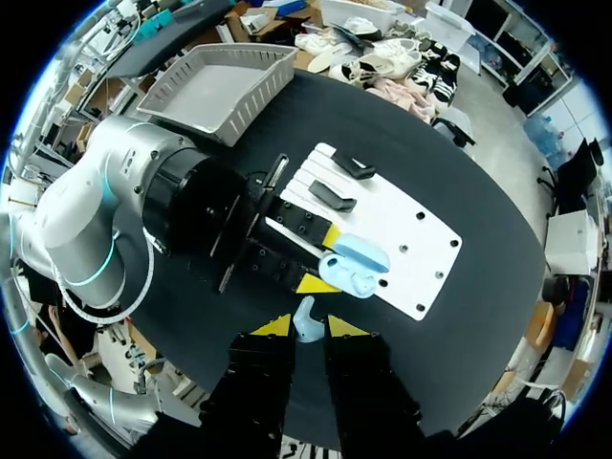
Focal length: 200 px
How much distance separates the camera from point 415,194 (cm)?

~29.6 centimetres

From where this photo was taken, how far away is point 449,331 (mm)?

~274 millimetres

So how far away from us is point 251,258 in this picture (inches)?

~6.5 inches

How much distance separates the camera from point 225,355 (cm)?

~29.5 centimetres

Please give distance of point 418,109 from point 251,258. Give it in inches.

~26.6 inches

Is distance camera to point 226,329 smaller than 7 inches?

No

